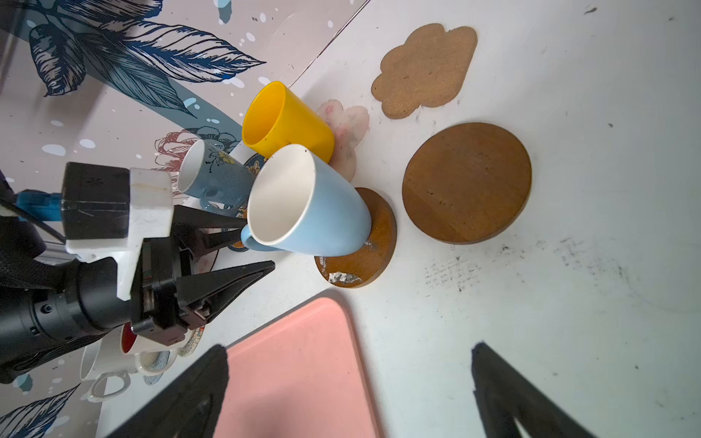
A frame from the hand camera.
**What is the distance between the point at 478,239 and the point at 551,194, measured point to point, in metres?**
0.061 m

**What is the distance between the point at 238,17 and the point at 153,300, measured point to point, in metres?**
0.446 m

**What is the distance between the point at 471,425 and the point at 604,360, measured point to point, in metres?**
0.096 m

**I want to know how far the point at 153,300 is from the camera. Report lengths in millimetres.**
184 mm

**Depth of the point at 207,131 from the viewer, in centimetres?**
56.0 cm

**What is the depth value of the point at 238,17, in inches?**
16.5 in

